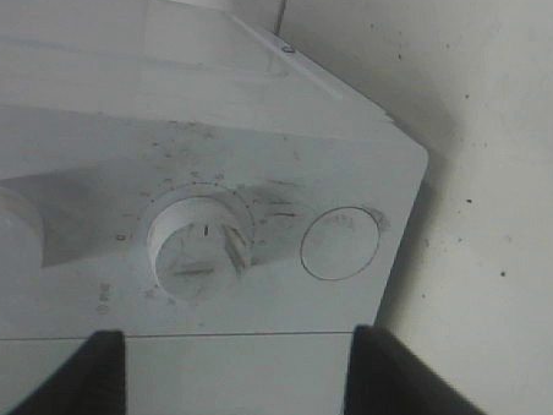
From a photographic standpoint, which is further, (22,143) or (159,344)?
(159,344)

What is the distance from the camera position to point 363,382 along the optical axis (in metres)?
0.108

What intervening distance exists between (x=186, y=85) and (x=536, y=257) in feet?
0.487

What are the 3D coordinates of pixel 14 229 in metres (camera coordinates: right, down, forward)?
(-0.085, 0.007, 0.193)

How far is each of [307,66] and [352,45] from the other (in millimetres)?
28

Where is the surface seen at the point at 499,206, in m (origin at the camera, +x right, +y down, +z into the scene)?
(0.083, 0.000, 0.236)

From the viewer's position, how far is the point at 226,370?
0.269 metres

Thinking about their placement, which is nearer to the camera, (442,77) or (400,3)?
(442,77)

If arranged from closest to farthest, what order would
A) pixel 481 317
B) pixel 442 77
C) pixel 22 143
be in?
pixel 22 143, pixel 481 317, pixel 442 77

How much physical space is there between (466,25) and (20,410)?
23.6 cm

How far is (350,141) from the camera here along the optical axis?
0.238 metres

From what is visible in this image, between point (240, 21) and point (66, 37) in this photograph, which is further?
point (240, 21)

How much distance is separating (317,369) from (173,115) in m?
0.140

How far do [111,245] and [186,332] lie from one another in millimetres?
54

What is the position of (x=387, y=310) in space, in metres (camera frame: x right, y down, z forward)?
(0.054, 0.050, 0.302)

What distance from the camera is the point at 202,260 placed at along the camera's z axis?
0.718 feet

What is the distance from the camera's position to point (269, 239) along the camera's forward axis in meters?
0.244

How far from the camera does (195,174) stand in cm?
22.1

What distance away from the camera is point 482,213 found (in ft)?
0.800

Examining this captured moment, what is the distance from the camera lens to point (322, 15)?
0.395 m

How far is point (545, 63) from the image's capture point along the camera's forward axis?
0.221 meters

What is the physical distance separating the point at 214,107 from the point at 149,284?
74 millimetres

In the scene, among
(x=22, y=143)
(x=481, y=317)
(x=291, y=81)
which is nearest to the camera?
(x=22, y=143)
